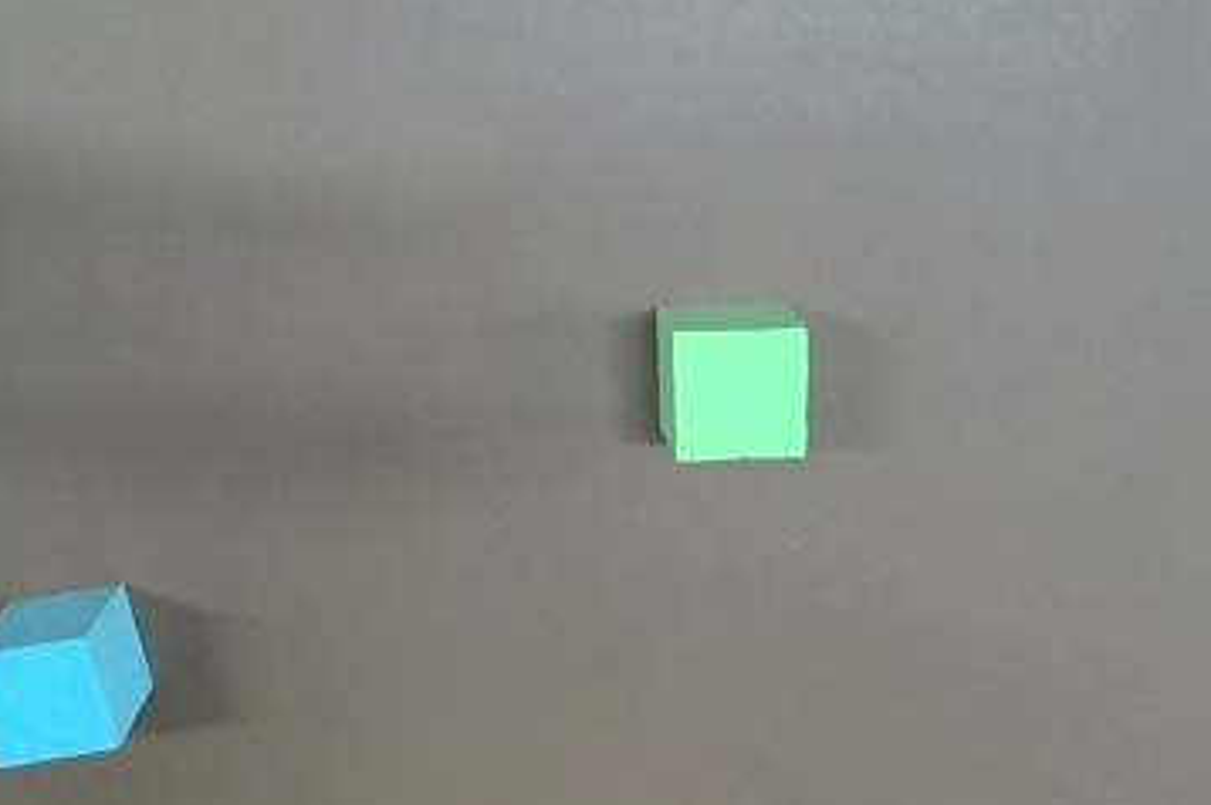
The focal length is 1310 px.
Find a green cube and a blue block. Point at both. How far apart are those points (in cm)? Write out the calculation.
Green cube: at (728, 360), depth ≈ 56.8 cm
Blue block: at (59, 674), depth ≈ 59.1 cm
Offset in the image plane ≈ 33.3 cm
Depth offset = 59.1 - 56.8 = 2.3 cm
Straight-line distance = √(offset in the image plane² + depth offset²) = √(33.3² + 2.3²) = 33.4 cm
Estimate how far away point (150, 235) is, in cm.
59.8
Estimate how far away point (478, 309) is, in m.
0.615
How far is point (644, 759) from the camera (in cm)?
68.7
